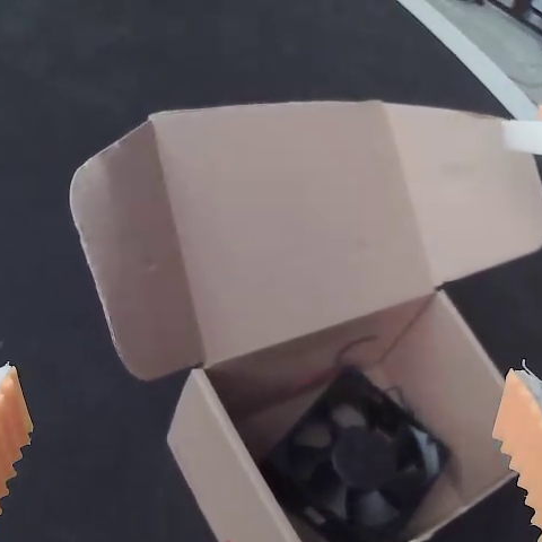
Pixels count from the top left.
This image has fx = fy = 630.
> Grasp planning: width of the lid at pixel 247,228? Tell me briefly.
Probably around 12.7 cm.
